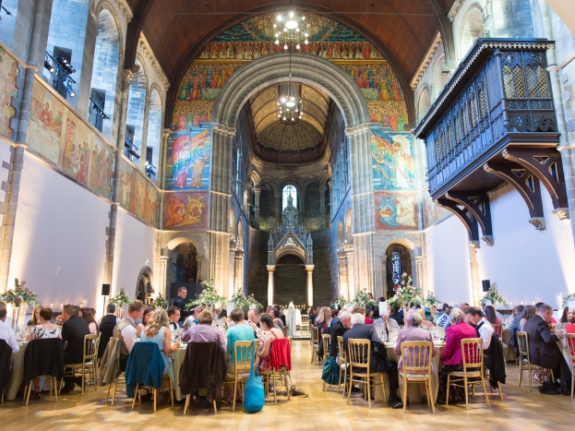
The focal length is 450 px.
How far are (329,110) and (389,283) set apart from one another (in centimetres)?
1065

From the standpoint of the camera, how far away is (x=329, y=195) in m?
31.8

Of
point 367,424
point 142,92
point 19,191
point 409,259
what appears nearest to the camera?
point 367,424

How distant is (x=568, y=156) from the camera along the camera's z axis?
329 inches

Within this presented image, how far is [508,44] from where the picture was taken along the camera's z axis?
8.71 m

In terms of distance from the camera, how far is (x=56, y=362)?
614cm

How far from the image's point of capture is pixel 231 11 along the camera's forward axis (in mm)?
18392

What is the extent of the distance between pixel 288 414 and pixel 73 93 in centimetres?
953

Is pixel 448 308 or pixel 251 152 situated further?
pixel 251 152

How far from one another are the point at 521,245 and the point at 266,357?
687cm

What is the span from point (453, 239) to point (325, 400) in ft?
31.4

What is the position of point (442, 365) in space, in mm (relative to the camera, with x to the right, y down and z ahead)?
(2042, 1981, 5938)

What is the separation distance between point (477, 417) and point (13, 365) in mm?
5851

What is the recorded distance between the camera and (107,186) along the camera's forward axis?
1288cm

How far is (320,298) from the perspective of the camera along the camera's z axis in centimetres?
2891

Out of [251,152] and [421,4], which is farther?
[251,152]

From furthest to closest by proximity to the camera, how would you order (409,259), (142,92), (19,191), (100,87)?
(409,259) → (142,92) → (100,87) → (19,191)

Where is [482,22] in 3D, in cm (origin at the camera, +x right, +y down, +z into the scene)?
(576, -570, 1333)

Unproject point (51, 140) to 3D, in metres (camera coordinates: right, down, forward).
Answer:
(-5.08, -1.61, 9.76)

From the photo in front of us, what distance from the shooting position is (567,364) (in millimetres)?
6300

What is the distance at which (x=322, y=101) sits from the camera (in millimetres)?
26689

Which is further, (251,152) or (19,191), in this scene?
(251,152)

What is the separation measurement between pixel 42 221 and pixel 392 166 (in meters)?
13.3
